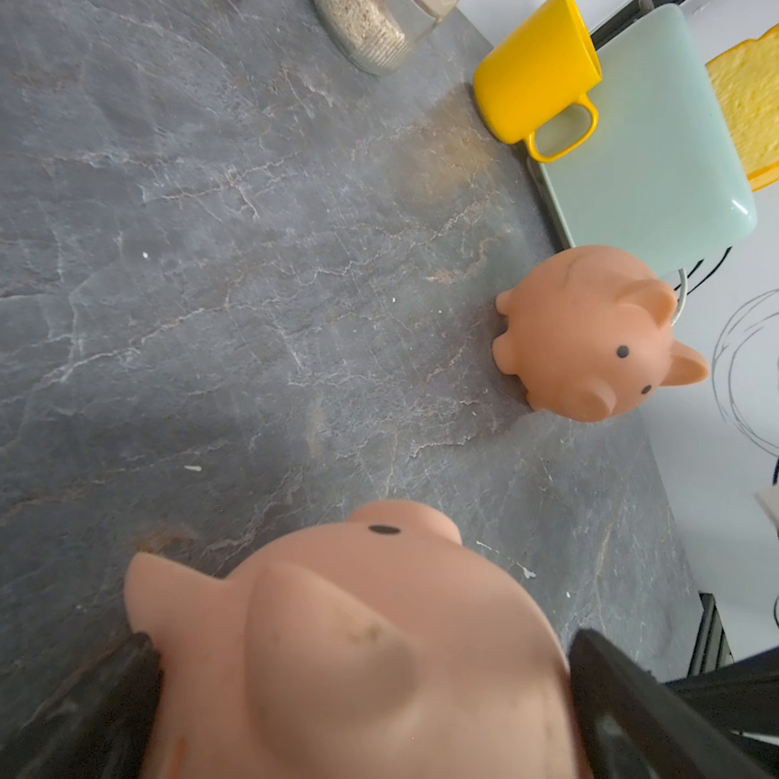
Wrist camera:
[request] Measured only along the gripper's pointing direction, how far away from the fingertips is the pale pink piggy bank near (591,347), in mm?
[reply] 188
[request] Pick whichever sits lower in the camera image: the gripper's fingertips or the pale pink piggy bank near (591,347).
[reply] The gripper's fingertips.
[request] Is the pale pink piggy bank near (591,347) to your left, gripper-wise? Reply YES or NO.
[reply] NO.
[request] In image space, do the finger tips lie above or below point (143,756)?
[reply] Above.
